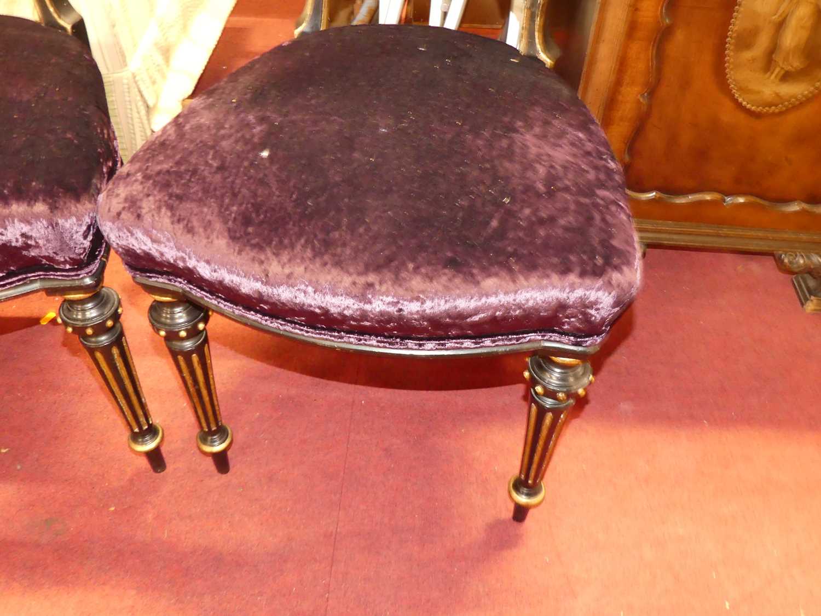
quick q: pixel (397, 428) farther from cam than the chair seat cushion located at (387, 194)? (yes/no)
Answer: yes
Quick one: depth of pixel (363, 432) (mm)? Leave out the unit.
Answer: 1300
Depth of pixel (88, 259) from the viewer (mm)? Leave out the unit.
Answer: 981
How far is the chair seat cushion located at (387, 194) from pixel (363, 432) (mm)? Leave out the unit.
Answer: 455
Please tell me the depth of pixel (790, 114) as seen from the camera. Give it in mm. Leave out the unit.
Answer: 1200
dist pixel (88, 259) to pixel (397, 428) (mm)? Leave out the unit.
Answer: 475
